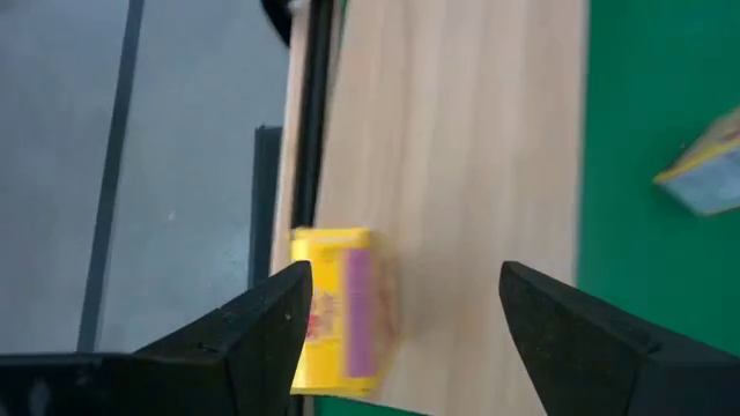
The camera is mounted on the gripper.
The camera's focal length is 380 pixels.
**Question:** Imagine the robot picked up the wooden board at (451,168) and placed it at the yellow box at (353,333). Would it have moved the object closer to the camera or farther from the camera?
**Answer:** closer

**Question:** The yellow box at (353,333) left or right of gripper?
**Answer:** left

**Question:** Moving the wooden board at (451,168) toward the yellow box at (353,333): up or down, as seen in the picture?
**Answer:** down

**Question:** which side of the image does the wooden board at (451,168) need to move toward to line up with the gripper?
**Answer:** left

